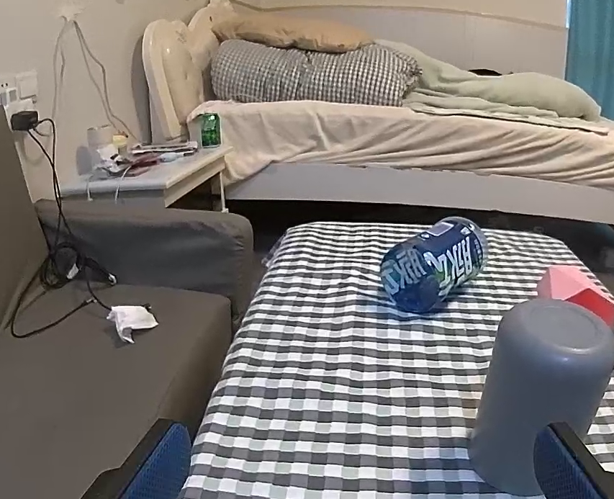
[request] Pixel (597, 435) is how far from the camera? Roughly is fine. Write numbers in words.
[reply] Twenty-four centimetres
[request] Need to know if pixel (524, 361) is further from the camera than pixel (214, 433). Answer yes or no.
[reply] No
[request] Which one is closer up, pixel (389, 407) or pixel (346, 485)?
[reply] Pixel (346, 485)
